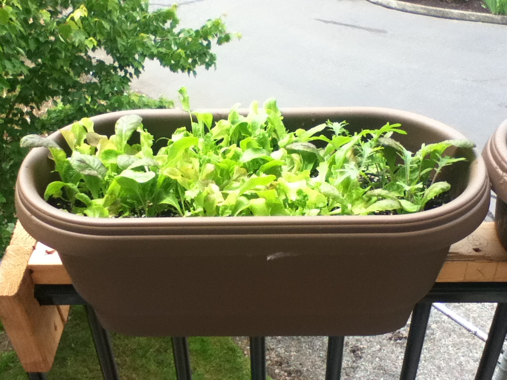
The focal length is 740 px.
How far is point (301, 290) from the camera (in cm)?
100.2
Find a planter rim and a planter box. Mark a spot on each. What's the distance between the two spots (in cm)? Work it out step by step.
Planter rim: pixel (260, 221), depth ~ 91.9 cm
Planter box: pixel (257, 250), depth ~ 93.6 cm
Gap across the image ~ 3.8 cm
Depth gap = 93.6 - 91.9 = 1.7 cm
Distance = sqrt(gap across the image**2 + depth gap**2) = sqrt(3.8**2 + 1.7**2) = 4.2 cm
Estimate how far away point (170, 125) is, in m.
1.194
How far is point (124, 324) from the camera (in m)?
1.067
